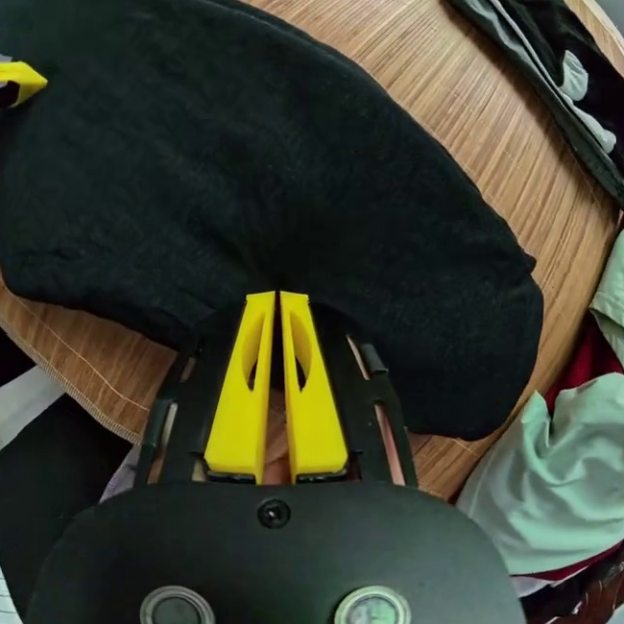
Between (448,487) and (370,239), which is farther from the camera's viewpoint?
(448,487)

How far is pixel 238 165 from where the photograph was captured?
0.154m

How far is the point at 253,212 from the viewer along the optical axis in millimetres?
166

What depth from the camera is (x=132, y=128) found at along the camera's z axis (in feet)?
0.432

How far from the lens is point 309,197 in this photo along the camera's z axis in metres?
0.165

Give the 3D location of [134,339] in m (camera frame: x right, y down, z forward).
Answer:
(-0.151, 0.024, 0.196)

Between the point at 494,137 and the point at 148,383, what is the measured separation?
0.421m

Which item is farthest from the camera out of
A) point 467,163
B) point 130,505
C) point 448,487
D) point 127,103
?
point 448,487

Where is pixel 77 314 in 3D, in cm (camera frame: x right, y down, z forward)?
(-21.4, 0.2, 18.5)

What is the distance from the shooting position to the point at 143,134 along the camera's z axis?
0.444 ft

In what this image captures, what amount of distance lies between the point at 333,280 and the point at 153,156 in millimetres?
150

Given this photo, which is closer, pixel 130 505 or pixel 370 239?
pixel 130 505

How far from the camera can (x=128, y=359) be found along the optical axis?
0.199 meters

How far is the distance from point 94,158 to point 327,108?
0.550ft

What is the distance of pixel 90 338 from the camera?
19.1cm

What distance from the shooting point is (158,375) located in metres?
0.208

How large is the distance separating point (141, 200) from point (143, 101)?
2.93 inches

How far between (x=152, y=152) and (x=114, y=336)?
157 millimetres

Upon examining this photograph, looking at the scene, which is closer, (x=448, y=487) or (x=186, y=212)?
(x=186, y=212)

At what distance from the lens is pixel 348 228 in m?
0.171

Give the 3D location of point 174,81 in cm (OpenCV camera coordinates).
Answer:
(-8.8, -15.8, 12.4)

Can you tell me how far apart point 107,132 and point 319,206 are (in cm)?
16.5

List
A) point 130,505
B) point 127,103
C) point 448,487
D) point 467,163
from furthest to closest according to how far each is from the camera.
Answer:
point 448,487 → point 467,163 → point 127,103 → point 130,505
